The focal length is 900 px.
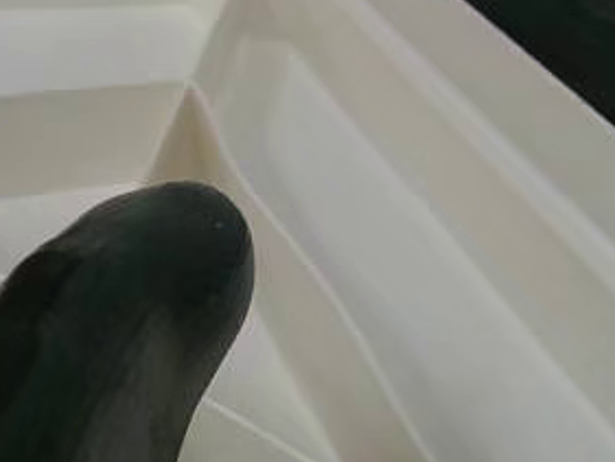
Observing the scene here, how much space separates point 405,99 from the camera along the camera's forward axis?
1.006 feet

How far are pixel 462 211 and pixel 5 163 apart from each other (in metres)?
0.130

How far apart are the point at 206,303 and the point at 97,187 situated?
16.4cm

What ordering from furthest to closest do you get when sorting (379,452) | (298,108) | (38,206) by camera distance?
(298,108) > (38,206) > (379,452)

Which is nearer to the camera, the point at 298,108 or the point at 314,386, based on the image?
the point at 314,386

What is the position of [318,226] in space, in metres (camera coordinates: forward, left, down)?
(0.261, -0.004, -0.001)

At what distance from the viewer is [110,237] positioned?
0.270 feet

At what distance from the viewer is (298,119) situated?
0.304 m

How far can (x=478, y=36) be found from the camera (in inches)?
12.96

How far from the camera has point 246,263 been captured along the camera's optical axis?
3.98 inches

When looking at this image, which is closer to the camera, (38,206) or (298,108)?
(38,206)

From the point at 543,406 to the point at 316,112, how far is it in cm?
13.4

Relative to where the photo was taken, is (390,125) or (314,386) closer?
(314,386)

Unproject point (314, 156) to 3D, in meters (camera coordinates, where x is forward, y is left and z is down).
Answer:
(0.288, -0.003, -0.024)

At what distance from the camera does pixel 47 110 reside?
0.800 ft

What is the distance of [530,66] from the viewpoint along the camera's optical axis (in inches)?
12.23

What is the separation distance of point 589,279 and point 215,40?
0.142 m

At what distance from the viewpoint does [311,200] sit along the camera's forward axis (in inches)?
10.66

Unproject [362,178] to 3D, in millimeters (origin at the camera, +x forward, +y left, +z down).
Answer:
(281, -18, -17)

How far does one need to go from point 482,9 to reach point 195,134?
0.601ft

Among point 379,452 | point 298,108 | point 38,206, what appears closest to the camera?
point 379,452

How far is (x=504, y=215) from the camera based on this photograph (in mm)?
268

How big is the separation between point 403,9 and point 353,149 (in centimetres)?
9.1
